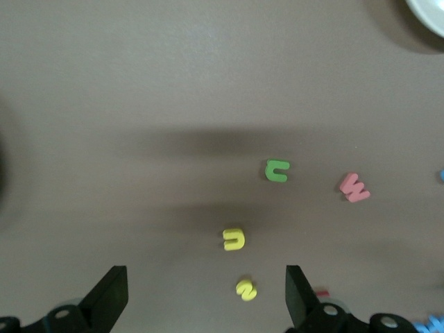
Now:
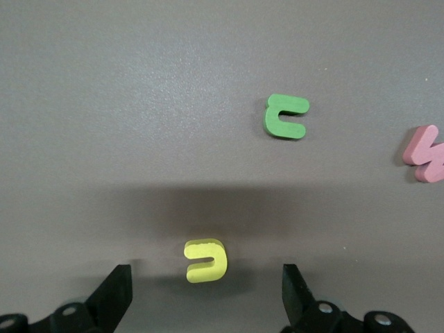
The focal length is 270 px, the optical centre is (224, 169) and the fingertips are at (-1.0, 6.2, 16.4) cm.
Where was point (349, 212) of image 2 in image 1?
[309, 215]
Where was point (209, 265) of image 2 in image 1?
[235, 242]
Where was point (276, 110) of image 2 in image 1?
[272, 168]
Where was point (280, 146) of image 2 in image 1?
[274, 186]
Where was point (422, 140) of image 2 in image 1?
[349, 181]
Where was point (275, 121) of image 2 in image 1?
[271, 174]
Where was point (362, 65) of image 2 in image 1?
[320, 141]
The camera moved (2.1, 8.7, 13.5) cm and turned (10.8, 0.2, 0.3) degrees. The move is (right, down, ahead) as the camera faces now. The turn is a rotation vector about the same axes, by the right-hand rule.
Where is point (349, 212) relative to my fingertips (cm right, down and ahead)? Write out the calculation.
Match in image 1: (309, 215)
Lens distortion: small
With the camera's turn undone = (309, 215) rotated by (-10.8, -0.2, -0.3) degrees = (313, 269)
Shift in y = 269 - 212 = 57 px
Pixels from centre = 269 - 169 = 100 px
Depth = (focal length · move down - pixels from centre · move ahead) / shift = (270 · 8.7 - 100 · 13.5) / 57 = (2349 - 1350) / 57 = 999 / 57 = 17.5 cm
Right of the camera = (x - centre x) · depth / focal length = (349 - 224) · 17.5 / 270 = 8.1 cm
Down from the camera = (y - centre y) · depth / focal length = (212 - 169) · 17.5 / 270 = 2.8 cm
From the fingertips = (right, down, depth) - fingertips = (8.1, 2.8, 17.5) - (-1.0, 6.2, 16.4) = (9.1, -3.4, 1.1) cm
Between the fingers? no
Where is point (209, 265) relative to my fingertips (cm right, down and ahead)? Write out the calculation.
Match in image 1: (235, 242)
Lens distortion: small
With the camera's turn undone = (235, 242) rotated by (-10.8, -0.2, -0.3) degrees = (235, 300)
Shift in y = 300 - 265 = 35 px
Pixels from centre = 300 - 169 = 131 px
Depth = (focal length · move down - pixels from centre · move ahead) / shift = (270 · 8.7 - 131 · 13.5) / 35 = (2349 - 1768.5) / 35 = 580.5 / 35 = 16.6 cm
Right of the camera = (x - centre x) · depth / focal length = (209 - 224) · 16.6 / 270 = -0.9 cm
Down from the camera = (y - centre y) · depth / focal length = (265 - 169) · 16.6 / 270 = 5.9 cm
From the fingertips = (right, down, depth) - fingertips = (-0.9, 5.9, 16.6) - (-1.0, 6.2, 16.4) = (0.1, -0.3, 0.2) cm
Between the fingers? yes
